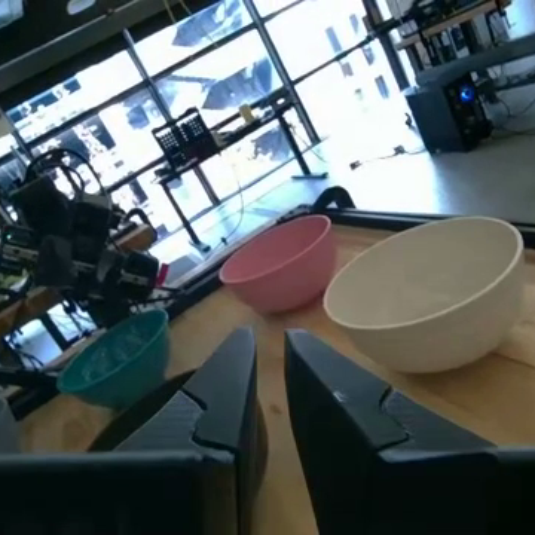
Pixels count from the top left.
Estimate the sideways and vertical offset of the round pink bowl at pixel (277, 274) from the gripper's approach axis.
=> 36 mm to the right, 139 mm down
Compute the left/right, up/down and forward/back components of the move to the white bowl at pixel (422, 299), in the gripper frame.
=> 160 mm to the right, 126 mm down, 304 mm forward
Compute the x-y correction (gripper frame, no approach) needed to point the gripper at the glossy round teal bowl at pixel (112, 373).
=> 142 mm to the left, 236 mm down
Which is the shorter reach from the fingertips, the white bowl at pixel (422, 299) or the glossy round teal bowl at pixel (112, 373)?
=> The white bowl
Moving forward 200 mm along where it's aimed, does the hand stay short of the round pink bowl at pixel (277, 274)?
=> Yep
